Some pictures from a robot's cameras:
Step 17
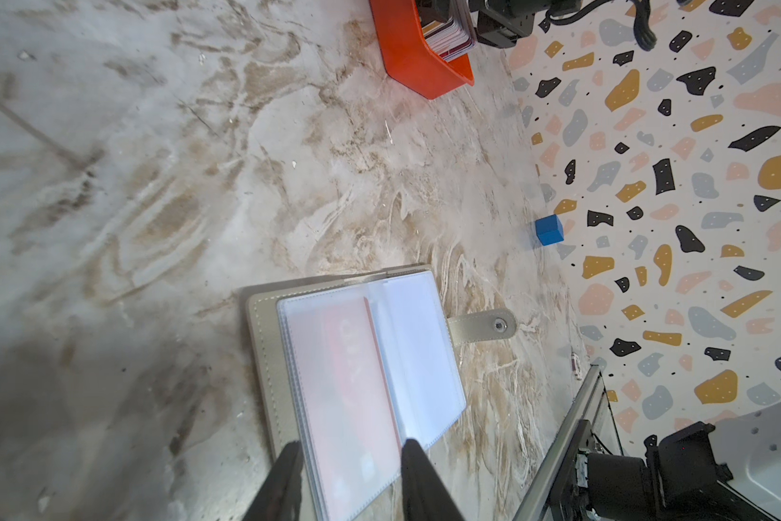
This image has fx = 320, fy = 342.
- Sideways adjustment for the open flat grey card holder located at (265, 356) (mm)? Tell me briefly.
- 35 mm left.
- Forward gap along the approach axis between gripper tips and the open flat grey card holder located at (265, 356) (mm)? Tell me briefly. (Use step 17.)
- 47 mm.
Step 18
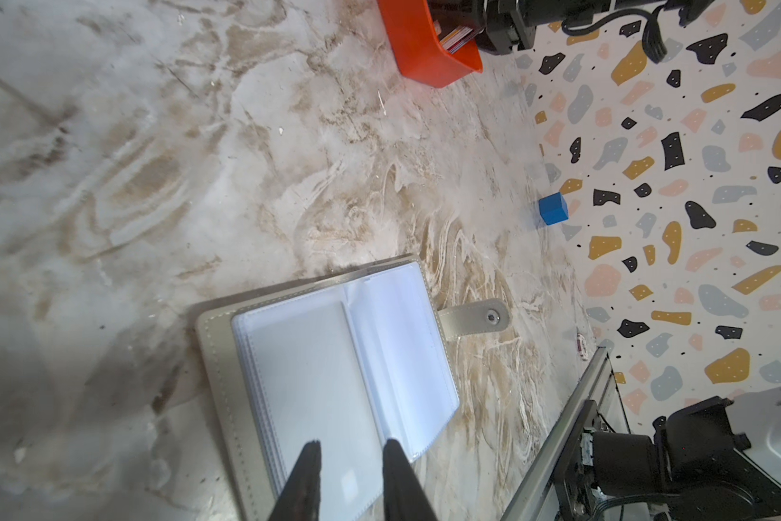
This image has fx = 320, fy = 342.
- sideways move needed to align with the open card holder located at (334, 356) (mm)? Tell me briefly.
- Should be 6 mm left.
